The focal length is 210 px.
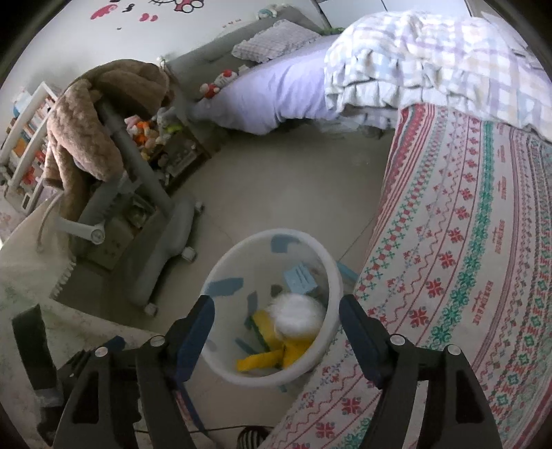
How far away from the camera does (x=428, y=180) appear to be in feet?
0.603

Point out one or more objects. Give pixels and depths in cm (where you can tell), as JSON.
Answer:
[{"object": "brown blanket", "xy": [86, 127]}, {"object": "patterned bedspread", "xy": [465, 259]}, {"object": "white fluffy wad", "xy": [298, 316], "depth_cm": 23.1}, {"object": "light blue card", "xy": [300, 278], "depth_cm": 27.8}]

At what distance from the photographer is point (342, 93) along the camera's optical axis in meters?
0.335

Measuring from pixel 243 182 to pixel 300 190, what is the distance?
350 millimetres

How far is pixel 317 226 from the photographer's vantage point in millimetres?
635

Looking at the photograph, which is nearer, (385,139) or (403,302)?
(403,302)

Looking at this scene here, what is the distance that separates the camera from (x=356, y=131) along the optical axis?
2.398ft

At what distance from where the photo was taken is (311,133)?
0.939 m

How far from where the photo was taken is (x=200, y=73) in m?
1.017

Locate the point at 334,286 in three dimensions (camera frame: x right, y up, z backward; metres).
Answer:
(0.050, -0.039, -0.184)

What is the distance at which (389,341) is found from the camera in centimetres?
7.0

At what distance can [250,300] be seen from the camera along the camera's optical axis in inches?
13.13

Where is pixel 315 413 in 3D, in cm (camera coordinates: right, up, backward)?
(2.9, -13.2, -12.4)

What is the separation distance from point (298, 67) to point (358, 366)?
69.6cm

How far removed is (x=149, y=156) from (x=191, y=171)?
360mm

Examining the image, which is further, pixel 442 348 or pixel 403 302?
pixel 403 302

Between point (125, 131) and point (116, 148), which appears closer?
point (116, 148)

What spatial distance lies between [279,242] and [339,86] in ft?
1.105
